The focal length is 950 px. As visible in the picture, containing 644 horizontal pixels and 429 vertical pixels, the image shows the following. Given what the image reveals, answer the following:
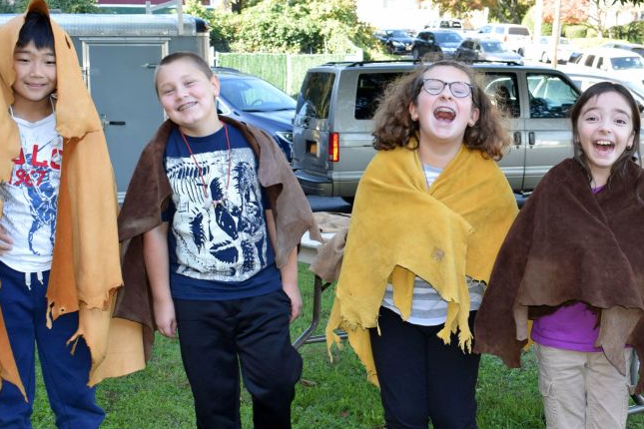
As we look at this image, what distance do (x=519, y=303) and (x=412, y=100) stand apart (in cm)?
78

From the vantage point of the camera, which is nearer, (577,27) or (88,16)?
(88,16)

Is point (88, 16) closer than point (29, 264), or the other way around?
point (29, 264)

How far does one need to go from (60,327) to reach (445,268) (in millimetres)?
1376

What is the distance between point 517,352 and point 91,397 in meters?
1.54

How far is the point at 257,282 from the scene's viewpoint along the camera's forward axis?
3.49m

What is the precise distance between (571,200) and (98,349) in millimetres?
1694

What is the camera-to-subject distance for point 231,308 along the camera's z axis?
348 cm

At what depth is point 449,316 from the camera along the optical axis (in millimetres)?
3065

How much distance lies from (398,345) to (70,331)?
1.16 metres

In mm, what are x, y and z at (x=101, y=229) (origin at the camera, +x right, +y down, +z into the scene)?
(-748, 54, 3306)

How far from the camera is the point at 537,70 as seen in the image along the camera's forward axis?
12855 millimetres

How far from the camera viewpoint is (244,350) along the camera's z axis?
3.56m

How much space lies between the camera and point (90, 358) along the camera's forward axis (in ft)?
11.4

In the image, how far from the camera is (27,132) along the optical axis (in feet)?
11.0

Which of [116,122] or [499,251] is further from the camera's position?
[116,122]

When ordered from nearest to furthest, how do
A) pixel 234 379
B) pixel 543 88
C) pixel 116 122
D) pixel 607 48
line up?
pixel 234 379
pixel 116 122
pixel 543 88
pixel 607 48

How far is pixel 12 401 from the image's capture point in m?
3.42

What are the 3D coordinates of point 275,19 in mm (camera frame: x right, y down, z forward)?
(-1452, -6117, 30410)

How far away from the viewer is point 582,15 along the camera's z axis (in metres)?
52.0

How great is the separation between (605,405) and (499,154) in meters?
0.90

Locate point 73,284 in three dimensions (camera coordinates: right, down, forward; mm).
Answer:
(-839, 239, 3289)

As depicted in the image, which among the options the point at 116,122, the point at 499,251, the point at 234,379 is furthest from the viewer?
the point at 116,122
